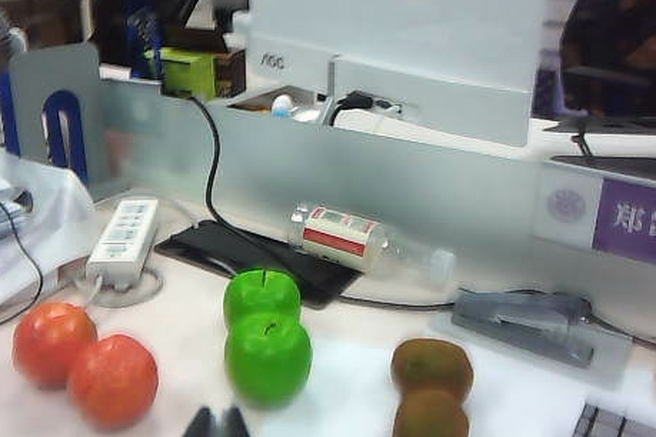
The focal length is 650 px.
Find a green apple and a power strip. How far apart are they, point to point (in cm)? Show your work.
Green apple: at (267, 344), depth ≈ 55.7 cm
Power strip: at (119, 254), depth ≈ 76.5 cm
Offset in the image plane ≈ 18.5 cm
Depth offset = 76.5 - 55.7 = 20.8 cm
Total distance = sqrt(offset in the image plane^2 + depth offset^2) = sqrt(18.5^2 + 20.8^2) = 27.8 cm
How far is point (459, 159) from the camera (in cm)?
72.8
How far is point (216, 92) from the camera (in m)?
1.27
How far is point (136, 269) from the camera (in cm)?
75.9
